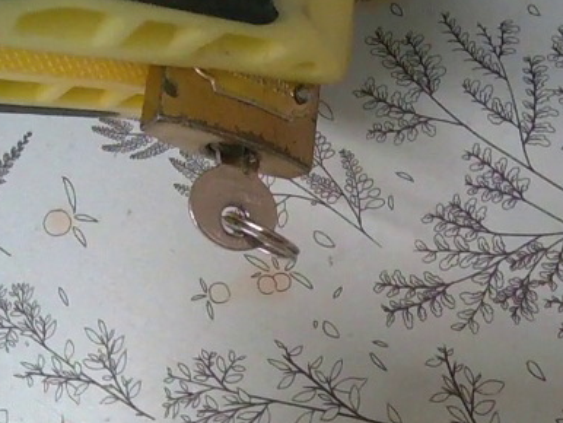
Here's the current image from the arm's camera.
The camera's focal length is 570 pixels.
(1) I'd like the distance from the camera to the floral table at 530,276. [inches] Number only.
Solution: 5.4
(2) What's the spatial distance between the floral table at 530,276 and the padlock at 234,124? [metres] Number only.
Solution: 0.088
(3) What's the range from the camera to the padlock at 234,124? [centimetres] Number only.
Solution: 9.4
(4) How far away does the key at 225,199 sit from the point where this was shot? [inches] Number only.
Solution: 4.2
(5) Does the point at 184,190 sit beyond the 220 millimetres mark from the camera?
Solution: no
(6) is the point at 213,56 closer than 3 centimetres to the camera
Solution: no
